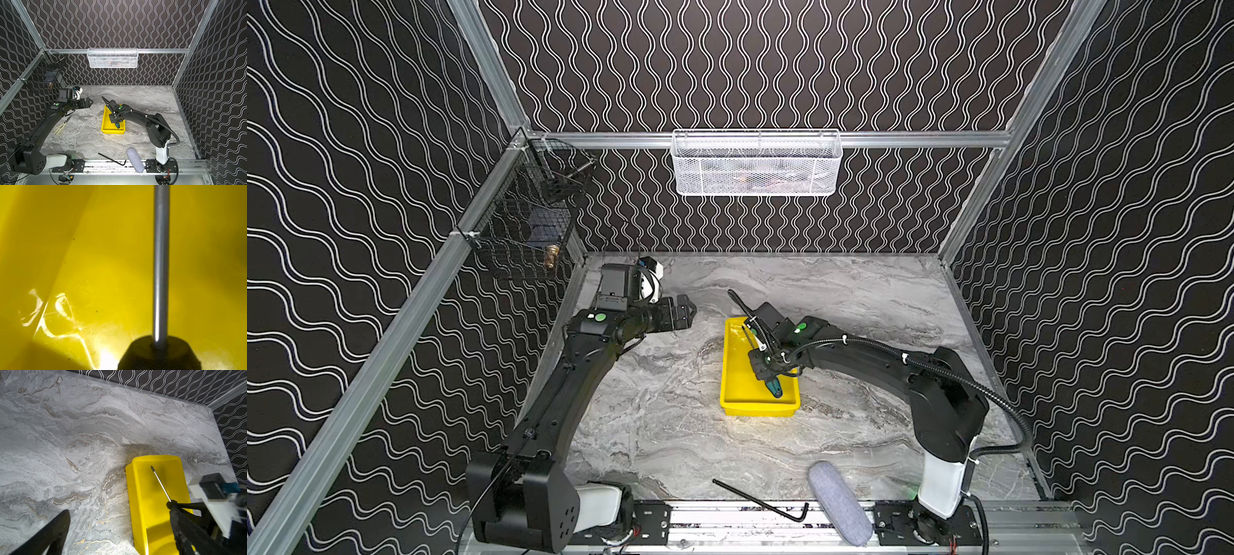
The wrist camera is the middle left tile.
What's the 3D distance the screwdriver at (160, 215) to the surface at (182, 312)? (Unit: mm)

about 99 mm

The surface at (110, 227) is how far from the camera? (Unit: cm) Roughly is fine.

about 17 cm

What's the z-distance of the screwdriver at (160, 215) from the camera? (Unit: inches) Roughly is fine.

about 3 in

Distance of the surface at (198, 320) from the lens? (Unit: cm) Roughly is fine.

about 16 cm

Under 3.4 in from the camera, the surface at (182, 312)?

no

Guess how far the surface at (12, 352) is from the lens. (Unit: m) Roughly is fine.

about 0.18 m

